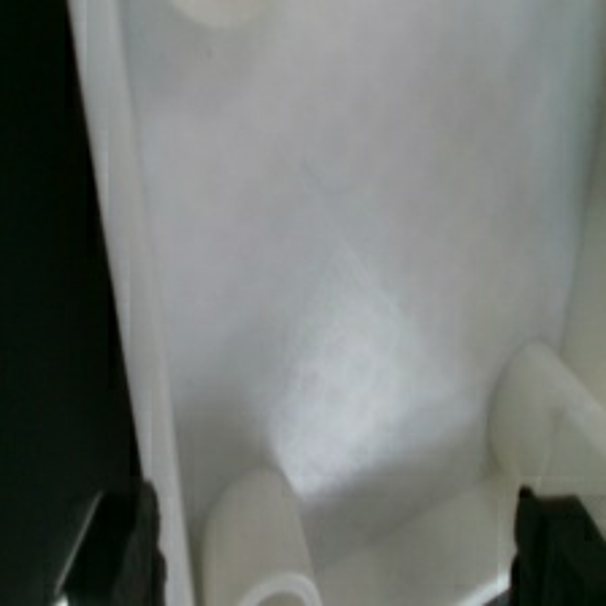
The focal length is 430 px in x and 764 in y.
the spot at pixel column 439, row 393 distance from viewpoint - 16.0 cm
distance from camera to the spot at pixel column 485, row 374 - 16.6 cm
the spot at pixel column 507, row 377 depth (from camera) - 16.8 cm
Euclidean the spot at pixel column 507, row 377–the spot at pixel column 509, row 87 - 6.6 cm
far object the spot at pixel column 50, row 445 vs the spot at pixel column 509, row 87 - The spot at pixel column 509, row 87
distance from camera to the spot at pixel column 66, row 182 - 9.9 cm
